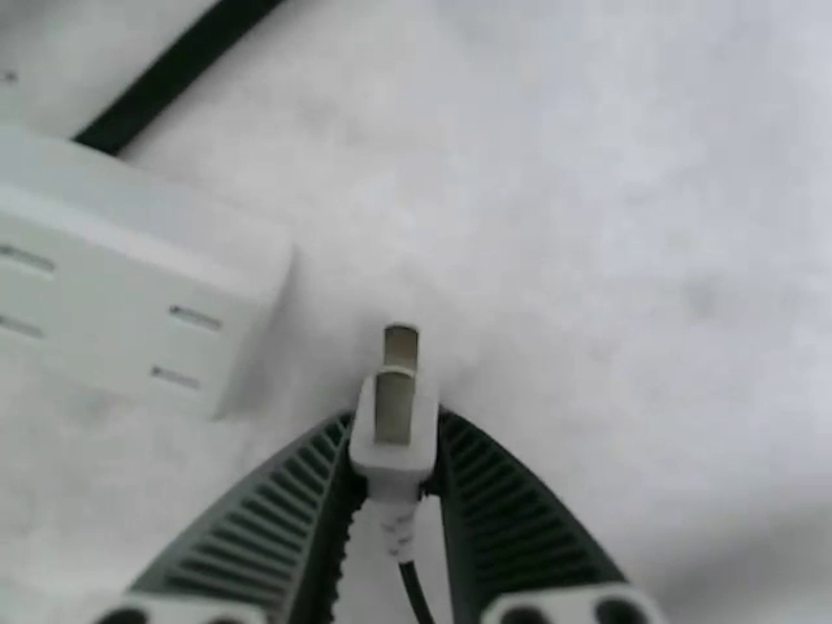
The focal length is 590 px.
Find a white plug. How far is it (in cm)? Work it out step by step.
Pixel: (397, 416)
Edge pixels: (353, 434), (436, 451)
Apparent size = √((436 - 353)² + (451 - 434)²) = 85 px
Real size ≈ 1.6 cm
Distance = focal length × real size / apparent size = 590 × 1.6 / 85 = 11.1 cm
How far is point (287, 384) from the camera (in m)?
0.152
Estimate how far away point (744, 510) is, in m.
0.171
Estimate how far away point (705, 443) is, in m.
0.160
